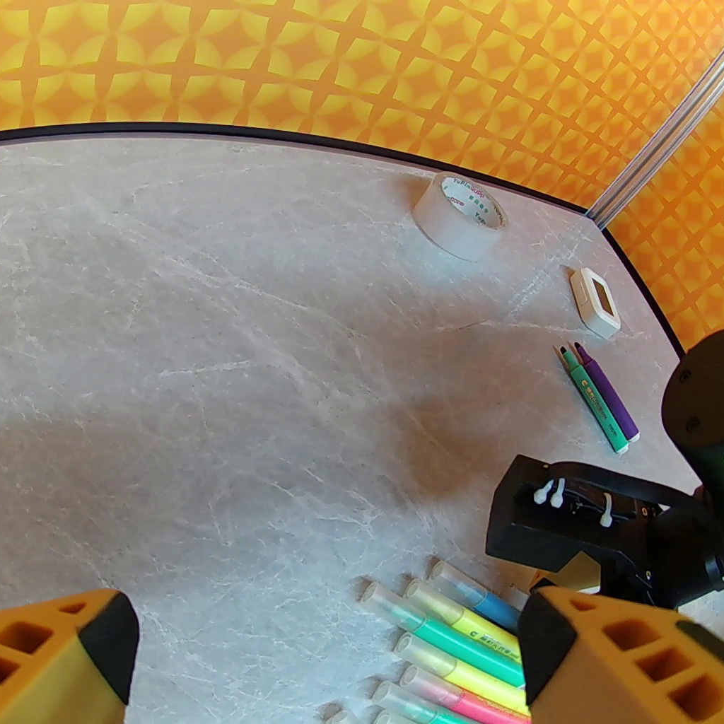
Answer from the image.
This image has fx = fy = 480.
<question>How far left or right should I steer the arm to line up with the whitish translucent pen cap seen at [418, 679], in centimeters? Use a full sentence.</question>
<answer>The TCP must translate sideways to align with the whitish translucent pen cap seen at [418, 679], by 6.4 centimeters to the right.</answer>
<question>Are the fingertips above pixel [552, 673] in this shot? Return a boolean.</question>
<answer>True.</answer>
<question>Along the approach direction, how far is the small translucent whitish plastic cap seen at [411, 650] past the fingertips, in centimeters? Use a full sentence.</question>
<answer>Ignoring sideways offset, the small translucent whitish plastic cap seen at [411, 650] is ahead of the fingertips along the gripper's pointing direction by 7.2 centimeters.</answer>
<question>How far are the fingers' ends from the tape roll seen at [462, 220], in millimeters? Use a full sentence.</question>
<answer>The gap from the gripper tips to the tape roll seen at [462, 220] is around 396 millimeters.</answer>
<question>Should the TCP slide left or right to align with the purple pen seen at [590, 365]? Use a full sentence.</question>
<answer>In this image, the purple pen seen at [590, 365] sits on the gripper's right.</answer>
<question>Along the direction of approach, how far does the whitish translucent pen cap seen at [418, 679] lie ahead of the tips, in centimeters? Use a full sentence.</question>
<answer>Looking down the gripper's axis, the fingertips are behind the whitish translucent pen cap seen at [418, 679] by 5.5 centimeters.</answer>
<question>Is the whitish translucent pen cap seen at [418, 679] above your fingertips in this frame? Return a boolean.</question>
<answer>False.</answer>
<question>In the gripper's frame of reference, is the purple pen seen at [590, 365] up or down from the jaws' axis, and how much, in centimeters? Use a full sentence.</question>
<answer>The gripper's vertical error to the purple pen seen at [590, 365], expressed in its own frame, is 9.7 centimeters down.</answer>
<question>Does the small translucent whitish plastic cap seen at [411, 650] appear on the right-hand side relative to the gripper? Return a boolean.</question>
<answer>True</answer>
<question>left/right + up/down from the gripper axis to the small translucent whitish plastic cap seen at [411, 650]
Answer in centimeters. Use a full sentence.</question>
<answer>The sideways and vertical offset from the gripper's axis to the small translucent whitish plastic cap seen at [411, 650] is 6.1 centimeters to the right and 15.4 centimeters down.</answer>
